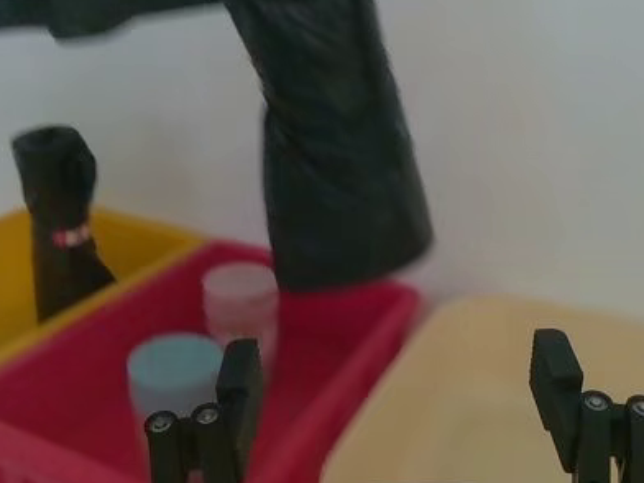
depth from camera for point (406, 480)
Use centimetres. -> 37.7 cm
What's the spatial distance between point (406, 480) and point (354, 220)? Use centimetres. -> 20.6 cm
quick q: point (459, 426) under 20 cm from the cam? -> no
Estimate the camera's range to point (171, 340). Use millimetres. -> 368 mm
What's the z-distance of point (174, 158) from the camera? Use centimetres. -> 53.1 cm
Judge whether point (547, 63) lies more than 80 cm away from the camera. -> no
